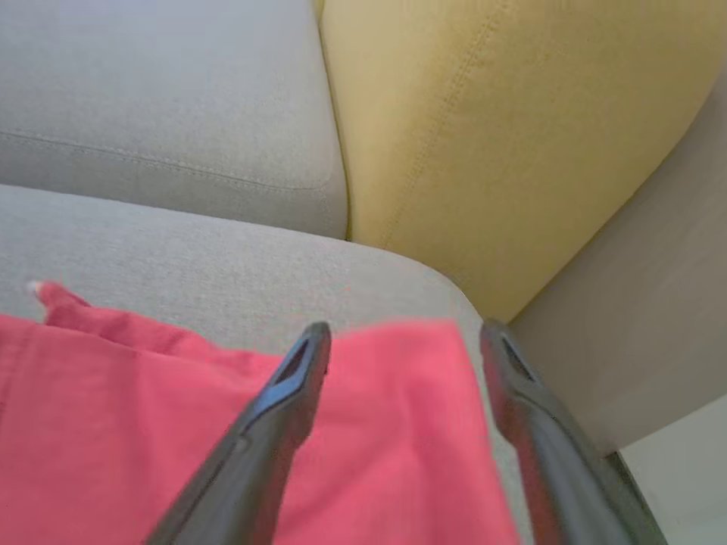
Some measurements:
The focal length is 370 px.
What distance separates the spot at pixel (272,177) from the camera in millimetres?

437mm.

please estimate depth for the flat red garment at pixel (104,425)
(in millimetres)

155mm.

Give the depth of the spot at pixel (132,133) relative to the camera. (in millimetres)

392mm.

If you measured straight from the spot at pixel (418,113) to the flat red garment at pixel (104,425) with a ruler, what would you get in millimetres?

361mm.

